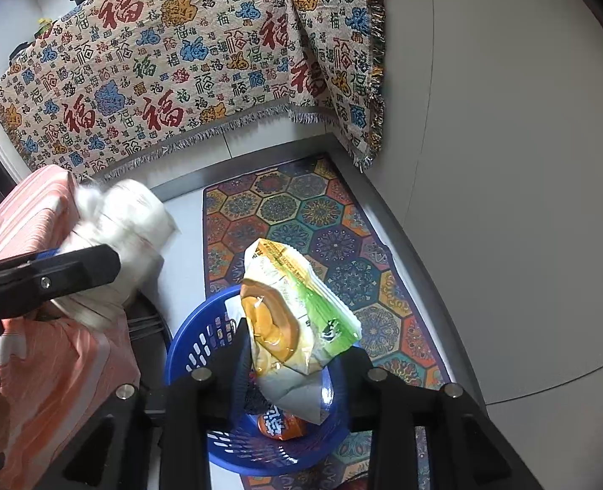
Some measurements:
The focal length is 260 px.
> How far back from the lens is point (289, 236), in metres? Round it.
0.70 m
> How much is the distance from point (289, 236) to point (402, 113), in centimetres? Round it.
42 cm
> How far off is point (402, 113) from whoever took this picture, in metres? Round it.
0.44 m
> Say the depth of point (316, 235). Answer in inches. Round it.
27 in
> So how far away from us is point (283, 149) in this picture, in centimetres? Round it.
86 cm
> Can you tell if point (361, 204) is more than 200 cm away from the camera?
No
